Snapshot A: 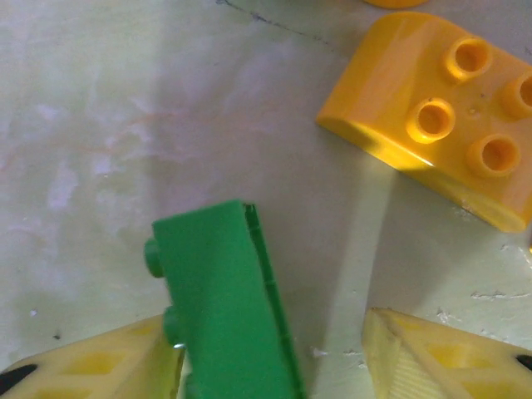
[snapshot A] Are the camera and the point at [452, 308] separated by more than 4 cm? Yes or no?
Yes
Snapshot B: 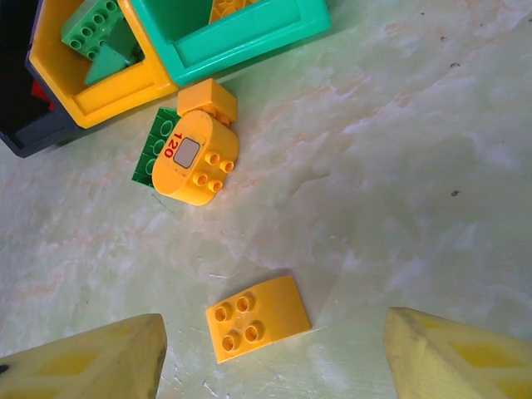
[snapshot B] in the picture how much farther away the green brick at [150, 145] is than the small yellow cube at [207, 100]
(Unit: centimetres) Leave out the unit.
3.9
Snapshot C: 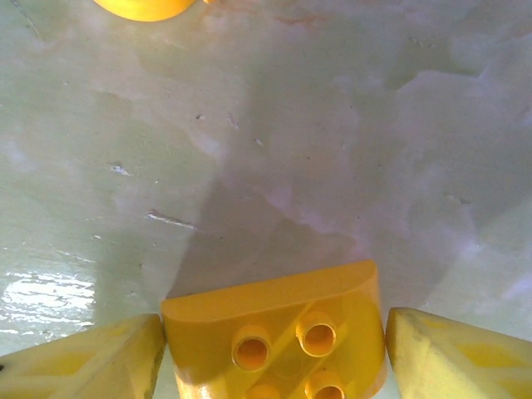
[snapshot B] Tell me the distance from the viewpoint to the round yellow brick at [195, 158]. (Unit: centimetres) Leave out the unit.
21.2
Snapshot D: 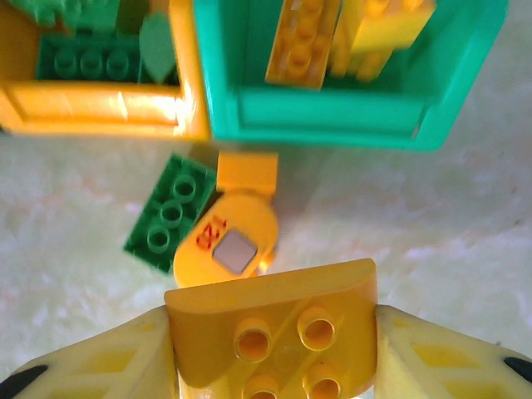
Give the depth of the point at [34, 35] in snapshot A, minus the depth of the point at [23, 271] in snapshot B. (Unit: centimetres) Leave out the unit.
-25.2
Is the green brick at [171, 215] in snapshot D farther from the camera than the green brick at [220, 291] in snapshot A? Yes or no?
Yes
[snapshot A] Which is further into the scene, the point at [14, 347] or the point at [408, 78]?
point at [14, 347]
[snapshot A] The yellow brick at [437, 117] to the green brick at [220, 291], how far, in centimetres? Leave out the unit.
6.2
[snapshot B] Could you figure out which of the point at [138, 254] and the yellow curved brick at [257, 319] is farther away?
point at [138, 254]
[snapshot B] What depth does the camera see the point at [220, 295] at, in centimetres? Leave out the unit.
21.5
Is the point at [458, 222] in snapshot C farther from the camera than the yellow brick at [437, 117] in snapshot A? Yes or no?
Yes
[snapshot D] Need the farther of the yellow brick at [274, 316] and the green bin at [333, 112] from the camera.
green bin
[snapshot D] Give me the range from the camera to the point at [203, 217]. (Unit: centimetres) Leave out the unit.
18.4
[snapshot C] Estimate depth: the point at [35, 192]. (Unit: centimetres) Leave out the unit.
8.7
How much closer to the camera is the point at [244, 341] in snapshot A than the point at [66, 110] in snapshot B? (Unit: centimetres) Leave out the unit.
22.8
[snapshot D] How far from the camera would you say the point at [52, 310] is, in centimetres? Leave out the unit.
20.7
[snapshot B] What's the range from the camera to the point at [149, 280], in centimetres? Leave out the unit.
25.2
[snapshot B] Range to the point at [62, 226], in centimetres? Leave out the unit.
33.4
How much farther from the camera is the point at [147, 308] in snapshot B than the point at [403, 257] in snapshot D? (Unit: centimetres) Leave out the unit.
5.3
